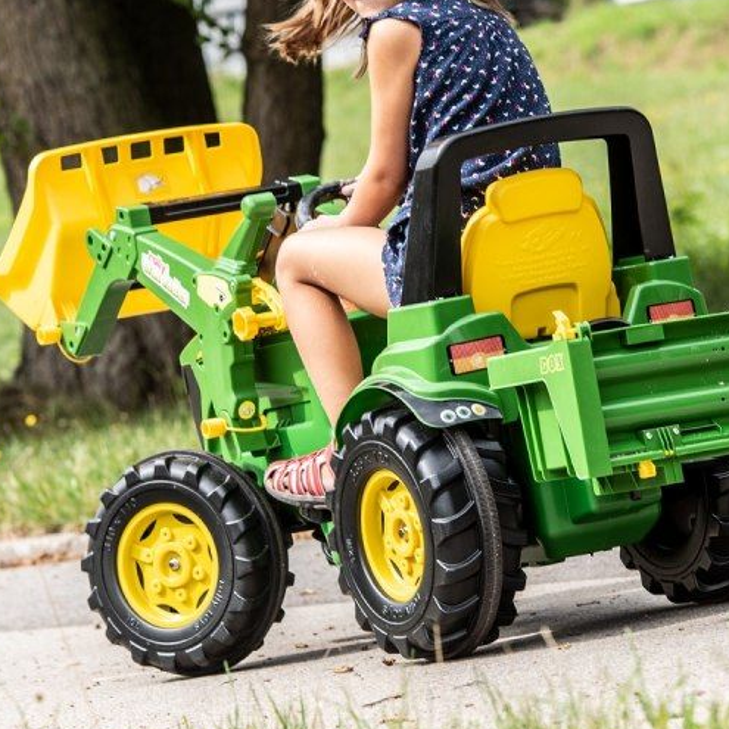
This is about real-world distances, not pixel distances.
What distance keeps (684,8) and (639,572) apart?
105 feet

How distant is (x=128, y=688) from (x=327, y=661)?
575mm

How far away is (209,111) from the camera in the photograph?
13428 millimetres

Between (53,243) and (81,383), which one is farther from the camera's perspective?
(81,383)

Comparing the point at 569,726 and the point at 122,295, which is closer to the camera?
the point at 569,726

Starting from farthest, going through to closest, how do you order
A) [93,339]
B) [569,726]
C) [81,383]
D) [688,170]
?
[688,170], [81,383], [93,339], [569,726]

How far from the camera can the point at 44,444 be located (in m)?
11.5

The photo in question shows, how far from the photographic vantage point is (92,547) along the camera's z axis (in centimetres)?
674

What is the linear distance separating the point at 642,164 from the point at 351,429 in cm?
108

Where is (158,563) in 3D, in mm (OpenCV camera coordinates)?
(-594, 573, 6714)

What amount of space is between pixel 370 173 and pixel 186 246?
34.2 inches

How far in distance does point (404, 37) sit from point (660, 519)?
1557 mm

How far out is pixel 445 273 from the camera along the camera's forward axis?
19.3 feet

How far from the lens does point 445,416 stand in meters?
5.72

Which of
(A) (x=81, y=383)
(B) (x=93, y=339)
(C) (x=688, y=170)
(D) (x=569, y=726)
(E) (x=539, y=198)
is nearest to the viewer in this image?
(D) (x=569, y=726)

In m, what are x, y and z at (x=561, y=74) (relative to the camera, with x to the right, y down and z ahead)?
(3.10, -4.56, 36.26)

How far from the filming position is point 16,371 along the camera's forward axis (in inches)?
523

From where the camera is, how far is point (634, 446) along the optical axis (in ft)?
18.6

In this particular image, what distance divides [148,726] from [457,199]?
1.55m

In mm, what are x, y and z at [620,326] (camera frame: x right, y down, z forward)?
(670, -100, 6045)

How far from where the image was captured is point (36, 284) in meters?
7.16

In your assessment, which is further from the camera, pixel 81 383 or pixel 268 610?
pixel 81 383

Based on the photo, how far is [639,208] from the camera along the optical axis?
628 centimetres
